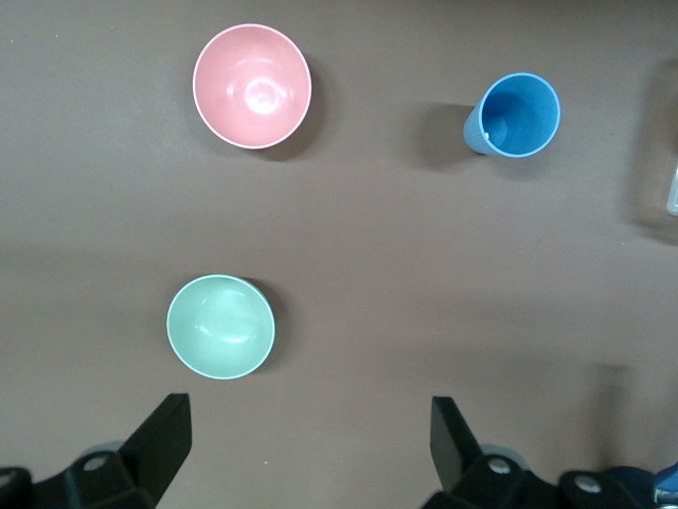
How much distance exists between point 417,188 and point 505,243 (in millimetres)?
138

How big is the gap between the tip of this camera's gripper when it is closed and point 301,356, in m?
0.41

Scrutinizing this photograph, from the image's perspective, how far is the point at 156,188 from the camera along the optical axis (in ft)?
1.75

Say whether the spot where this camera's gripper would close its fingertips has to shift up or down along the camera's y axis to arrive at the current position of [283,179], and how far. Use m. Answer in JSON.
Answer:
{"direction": "up", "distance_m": 0.158}

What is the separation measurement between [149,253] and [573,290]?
0.57 metres

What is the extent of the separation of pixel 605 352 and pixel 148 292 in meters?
0.63

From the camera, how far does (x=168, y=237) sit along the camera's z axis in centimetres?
54.5

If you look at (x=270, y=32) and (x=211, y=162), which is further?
(x=211, y=162)

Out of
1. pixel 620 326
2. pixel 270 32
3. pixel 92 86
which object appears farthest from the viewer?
pixel 620 326

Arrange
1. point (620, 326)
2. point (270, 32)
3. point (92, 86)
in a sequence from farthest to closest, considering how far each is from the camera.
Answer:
1. point (620, 326)
2. point (92, 86)
3. point (270, 32)

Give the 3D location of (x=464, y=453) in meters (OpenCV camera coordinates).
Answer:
(0.034, 0.055, 0.114)

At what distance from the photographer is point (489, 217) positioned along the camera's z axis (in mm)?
534

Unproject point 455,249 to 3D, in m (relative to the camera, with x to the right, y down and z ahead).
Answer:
(0.149, -0.008, 0.540)

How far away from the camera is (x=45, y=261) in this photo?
0.55 meters

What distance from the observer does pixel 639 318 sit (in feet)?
1.81

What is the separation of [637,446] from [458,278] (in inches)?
14.21

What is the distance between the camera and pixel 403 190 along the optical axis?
1.739 feet

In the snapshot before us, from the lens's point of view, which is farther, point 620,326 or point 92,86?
point 620,326

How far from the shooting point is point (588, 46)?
19.69 inches

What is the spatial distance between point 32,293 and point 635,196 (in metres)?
0.82

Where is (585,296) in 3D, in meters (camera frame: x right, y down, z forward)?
(0.327, 0.054, 0.547)

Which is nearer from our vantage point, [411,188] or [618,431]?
[411,188]

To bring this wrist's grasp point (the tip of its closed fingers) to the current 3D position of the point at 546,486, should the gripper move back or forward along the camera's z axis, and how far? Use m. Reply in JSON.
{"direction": "back", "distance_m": 0.060}

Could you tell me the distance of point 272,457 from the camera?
592 millimetres

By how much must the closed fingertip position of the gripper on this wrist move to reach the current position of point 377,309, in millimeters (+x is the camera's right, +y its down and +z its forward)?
(59, 12, 391)

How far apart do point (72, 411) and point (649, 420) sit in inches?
32.38

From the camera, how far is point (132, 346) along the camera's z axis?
569mm
